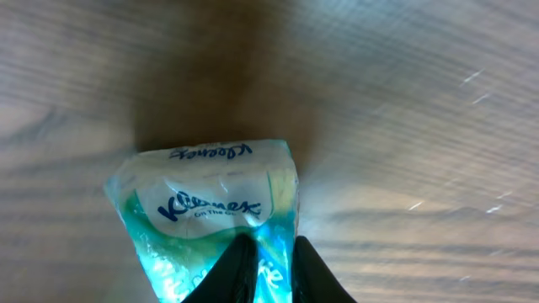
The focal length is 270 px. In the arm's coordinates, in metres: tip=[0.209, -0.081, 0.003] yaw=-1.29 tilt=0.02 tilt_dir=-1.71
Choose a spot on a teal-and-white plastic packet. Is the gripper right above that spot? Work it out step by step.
Teal-and-white plastic packet: pixel (200, 194)
Going straight down, the gripper lands at: (267, 248)
Offset right in the image ≈ -0.020 m
Offset up in the image ≈ 0.025 m
Image right, in the arm's axes = (cos(yaw), sin(yaw)) = (cos(-1.29), sin(-1.29)) = (0.277, -0.961)
Image up, in the arm's axes = (-sin(yaw), cos(yaw)) = (0.961, 0.277)
Move = offset right · image right + offset up · image up = -0.020 · (0.277, -0.961) + 0.025 · (0.961, 0.277) = (0.018, 0.026) m
New position = tip + move = (0.209, -0.081) + (0.018, 0.026) = (0.227, -0.055) m
Length of the move = √(0.018² + 0.026²) = 0.032 m
Lined up (within 0.02 m)? 0.032 ≥ 0.02, so no
